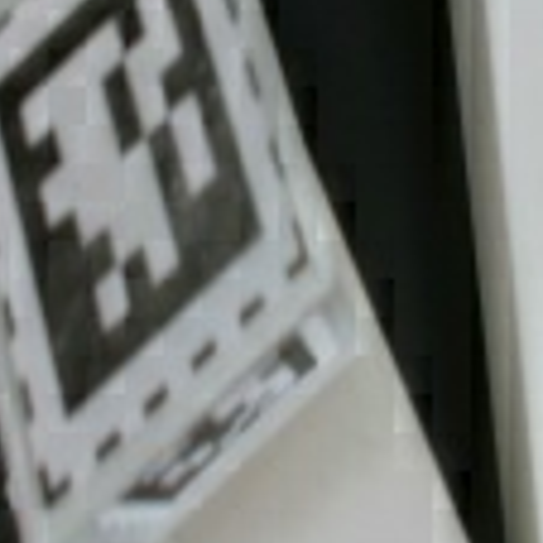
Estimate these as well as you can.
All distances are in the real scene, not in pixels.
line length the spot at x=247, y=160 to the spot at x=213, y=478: 36 mm
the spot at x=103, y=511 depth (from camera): 71 mm
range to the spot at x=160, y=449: 69 mm
